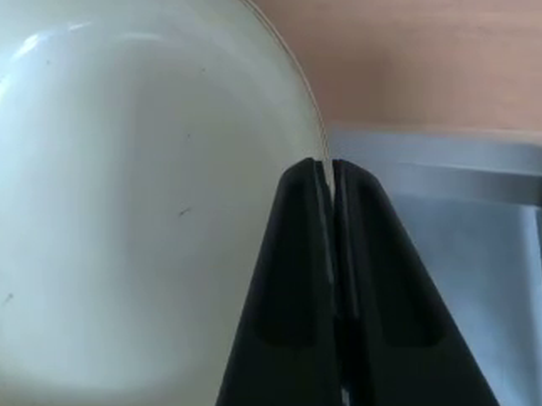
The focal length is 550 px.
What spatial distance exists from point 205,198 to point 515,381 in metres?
0.896

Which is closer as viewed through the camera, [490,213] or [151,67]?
[151,67]

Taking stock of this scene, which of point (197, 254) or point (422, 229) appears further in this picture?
point (422, 229)

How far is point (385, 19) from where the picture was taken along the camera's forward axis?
0.706 feet

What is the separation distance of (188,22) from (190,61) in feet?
0.037

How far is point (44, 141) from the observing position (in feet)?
0.597

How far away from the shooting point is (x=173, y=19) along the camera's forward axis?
0.163 meters

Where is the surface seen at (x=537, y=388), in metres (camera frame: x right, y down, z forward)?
(0.440, 0.305, 0.889)

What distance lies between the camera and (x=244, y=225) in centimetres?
16.2

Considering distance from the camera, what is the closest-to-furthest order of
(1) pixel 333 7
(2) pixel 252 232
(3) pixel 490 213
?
1. (2) pixel 252 232
2. (1) pixel 333 7
3. (3) pixel 490 213

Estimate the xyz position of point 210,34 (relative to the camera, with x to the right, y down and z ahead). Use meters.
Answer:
(-0.017, -0.049, 0.160)

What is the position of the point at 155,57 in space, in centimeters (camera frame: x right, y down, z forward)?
(-3.6, -4.5, 17.0)

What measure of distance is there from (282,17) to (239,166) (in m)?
0.093

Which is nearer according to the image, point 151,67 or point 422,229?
point 151,67

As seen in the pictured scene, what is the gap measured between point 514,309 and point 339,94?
0.817m

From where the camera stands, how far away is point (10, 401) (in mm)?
170

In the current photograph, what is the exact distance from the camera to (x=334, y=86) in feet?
0.704

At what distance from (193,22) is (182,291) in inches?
3.16

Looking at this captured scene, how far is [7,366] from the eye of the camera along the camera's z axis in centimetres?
17.4

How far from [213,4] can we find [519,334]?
90.4cm

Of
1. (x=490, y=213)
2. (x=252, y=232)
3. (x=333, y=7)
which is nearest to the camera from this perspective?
(x=252, y=232)

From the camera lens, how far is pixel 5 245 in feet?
0.597

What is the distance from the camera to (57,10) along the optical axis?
170 mm
